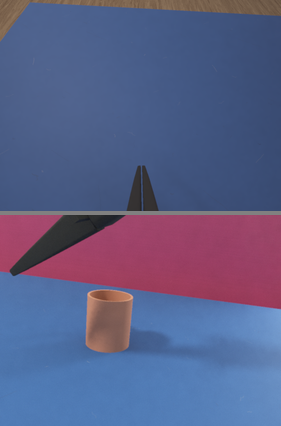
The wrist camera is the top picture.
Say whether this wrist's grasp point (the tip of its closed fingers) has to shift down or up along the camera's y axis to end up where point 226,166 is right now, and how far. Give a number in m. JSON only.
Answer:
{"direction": "down", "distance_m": 0.036}

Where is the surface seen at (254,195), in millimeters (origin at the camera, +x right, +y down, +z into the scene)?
(151, 119, 241)

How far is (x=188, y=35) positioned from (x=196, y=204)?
0.376m

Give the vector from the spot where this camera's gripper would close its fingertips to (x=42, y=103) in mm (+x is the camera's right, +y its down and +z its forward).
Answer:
(-167, -54, 163)

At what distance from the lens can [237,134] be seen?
295 millimetres

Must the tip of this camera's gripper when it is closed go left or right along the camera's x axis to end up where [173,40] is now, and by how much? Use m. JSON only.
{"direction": "right", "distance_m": 0.080}

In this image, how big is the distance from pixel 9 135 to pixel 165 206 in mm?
246

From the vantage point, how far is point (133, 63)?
0.383 meters

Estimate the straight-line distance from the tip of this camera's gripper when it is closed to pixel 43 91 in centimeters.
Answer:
26.2

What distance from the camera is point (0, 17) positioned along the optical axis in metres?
1.602

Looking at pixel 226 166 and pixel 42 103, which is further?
pixel 42 103

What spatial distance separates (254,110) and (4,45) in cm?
52.1

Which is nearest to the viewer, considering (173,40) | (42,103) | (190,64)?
(42,103)

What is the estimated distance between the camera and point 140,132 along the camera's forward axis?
28.8 centimetres

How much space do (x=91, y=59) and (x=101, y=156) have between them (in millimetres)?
214

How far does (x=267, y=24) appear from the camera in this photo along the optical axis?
510mm

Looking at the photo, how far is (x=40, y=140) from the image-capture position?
0.271m

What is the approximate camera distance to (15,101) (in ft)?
1.017

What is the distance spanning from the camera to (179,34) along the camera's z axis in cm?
45.5

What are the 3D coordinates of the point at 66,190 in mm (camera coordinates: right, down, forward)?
(-95, 108, 233)

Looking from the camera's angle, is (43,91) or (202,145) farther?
(43,91)

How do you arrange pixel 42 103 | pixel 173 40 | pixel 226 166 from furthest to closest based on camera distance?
pixel 173 40 > pixel 42 103 > pixel 226 166

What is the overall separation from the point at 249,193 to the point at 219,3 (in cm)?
225.9

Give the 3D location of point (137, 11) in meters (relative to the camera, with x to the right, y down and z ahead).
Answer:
(-0.009, -0.266, 0.513)

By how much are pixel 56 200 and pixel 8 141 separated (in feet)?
0.388

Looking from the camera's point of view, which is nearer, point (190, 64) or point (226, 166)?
point (226, 166)

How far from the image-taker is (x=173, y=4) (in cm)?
191.5
